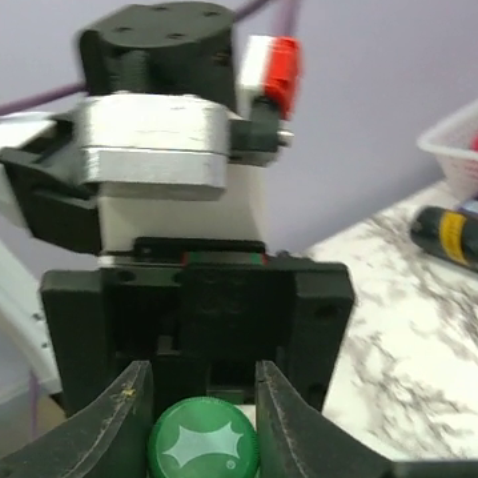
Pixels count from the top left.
the green bottle cap at <203, 445> distance to camera	13.3 centimetres
